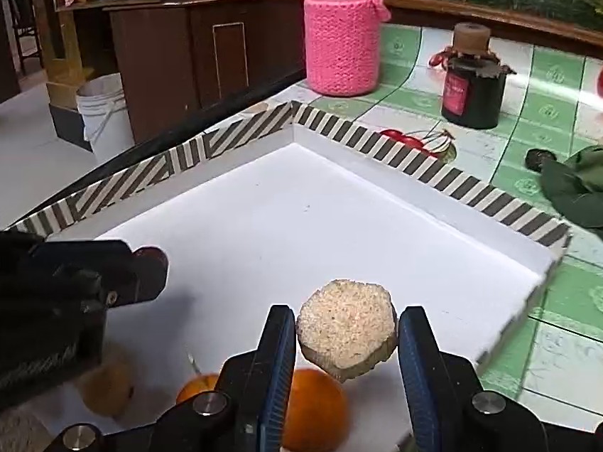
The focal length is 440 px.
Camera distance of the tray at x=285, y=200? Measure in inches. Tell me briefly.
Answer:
The estimated depth of the tray at x=285, y=200 from the camera is 11.1 inches.
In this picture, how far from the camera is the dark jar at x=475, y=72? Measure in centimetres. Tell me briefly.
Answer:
From the viewpoint of this photo, the dark jar at x=475, y=72 is 35.8 centimetres away.
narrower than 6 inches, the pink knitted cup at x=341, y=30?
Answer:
yes
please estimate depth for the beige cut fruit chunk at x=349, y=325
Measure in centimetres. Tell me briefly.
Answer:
Looking through the camera, the beige cut fruit chunk at x=349, y=325 is about 11.5 centimetres away.
